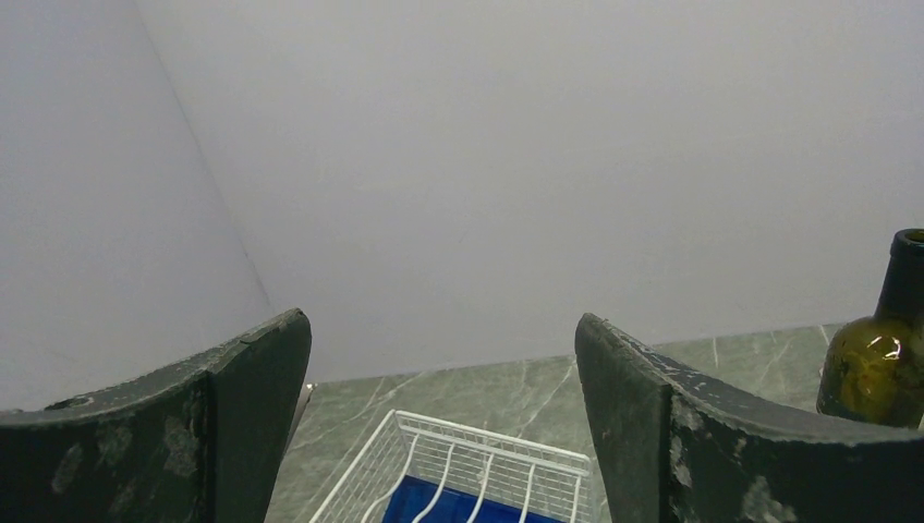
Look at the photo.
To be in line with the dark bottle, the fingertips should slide 0.33m to the right.
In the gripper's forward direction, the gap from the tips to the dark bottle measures 0.08m.
